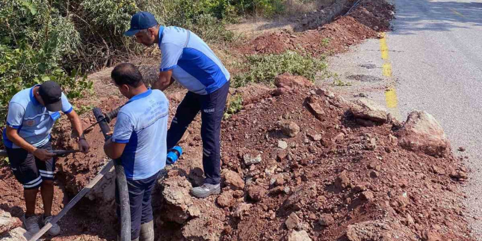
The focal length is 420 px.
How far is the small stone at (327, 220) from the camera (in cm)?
352.5
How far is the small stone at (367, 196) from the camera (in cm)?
348.6
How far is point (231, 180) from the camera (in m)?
4.391
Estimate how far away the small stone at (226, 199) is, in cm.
424.6
